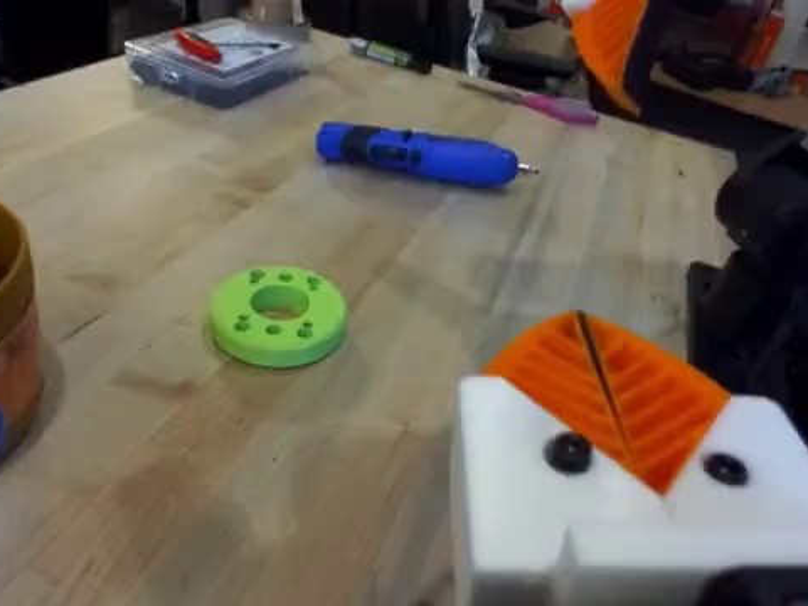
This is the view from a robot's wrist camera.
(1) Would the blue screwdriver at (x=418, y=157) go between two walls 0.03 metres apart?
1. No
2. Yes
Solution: 1
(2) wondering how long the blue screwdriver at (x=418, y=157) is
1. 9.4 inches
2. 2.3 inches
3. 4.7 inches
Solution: 1
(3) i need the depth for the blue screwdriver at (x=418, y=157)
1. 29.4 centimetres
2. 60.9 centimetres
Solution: 2
